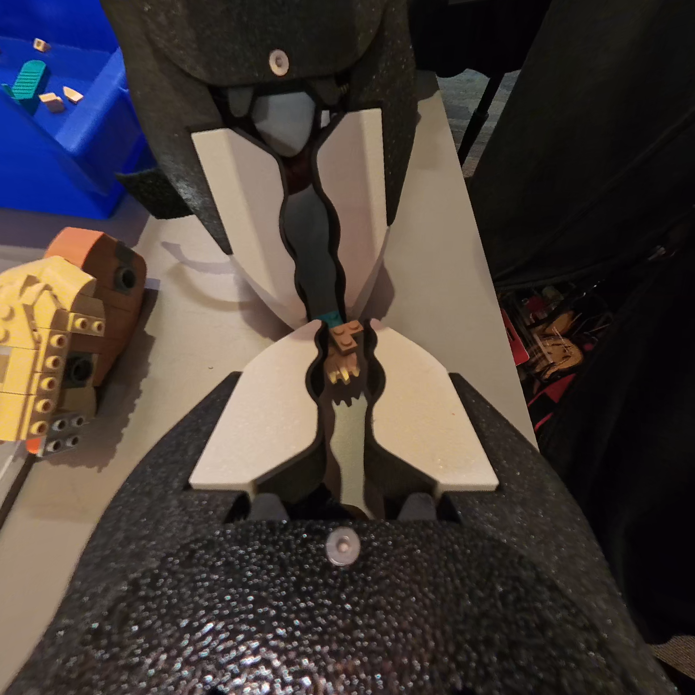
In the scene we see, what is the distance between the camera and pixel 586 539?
5.4 centimetres

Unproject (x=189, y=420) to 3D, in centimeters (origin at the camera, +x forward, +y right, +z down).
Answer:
(7.7, -4.2, 1.9)

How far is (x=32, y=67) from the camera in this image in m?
0.23

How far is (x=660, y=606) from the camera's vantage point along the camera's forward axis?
0.23m

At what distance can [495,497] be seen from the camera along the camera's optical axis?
0.06m

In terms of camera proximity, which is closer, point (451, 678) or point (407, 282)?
point (451, 678)

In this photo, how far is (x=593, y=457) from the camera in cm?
20.6

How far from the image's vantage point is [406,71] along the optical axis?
0.10 m

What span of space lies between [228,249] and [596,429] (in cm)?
25.5

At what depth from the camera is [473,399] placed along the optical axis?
0.08 meters

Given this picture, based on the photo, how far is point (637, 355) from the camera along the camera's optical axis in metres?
0.18

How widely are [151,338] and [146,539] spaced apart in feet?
0.46

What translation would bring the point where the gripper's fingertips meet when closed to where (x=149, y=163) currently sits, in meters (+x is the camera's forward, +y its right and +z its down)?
(0.073, -0.146, -0.125)

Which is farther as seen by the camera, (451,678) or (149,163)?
(149,163)

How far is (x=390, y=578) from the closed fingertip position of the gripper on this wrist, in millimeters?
108

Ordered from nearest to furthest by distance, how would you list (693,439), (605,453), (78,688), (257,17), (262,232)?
(78,688)
(257,17)
(262,232)
(693,439)
(605,453)

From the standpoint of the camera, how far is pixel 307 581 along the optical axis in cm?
4.5

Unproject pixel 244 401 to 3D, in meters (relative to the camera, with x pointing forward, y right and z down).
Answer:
(0.083, -0.029, 0.015)

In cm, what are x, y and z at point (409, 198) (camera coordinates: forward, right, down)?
(22.8, 4.8, -11.7)

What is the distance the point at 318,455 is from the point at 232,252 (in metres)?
0.09

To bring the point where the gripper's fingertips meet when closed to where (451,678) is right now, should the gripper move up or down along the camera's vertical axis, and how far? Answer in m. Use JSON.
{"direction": "down", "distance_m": 0.053}

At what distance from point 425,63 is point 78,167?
33.0 centimetres

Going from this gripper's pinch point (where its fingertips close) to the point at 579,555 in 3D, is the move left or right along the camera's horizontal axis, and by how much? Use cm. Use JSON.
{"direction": "right", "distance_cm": 4.2}

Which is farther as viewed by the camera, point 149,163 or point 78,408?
point 149,163

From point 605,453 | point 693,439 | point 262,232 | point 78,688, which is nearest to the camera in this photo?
point 78,688

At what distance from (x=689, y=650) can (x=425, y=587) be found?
56.2cm

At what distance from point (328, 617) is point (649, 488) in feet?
0.78
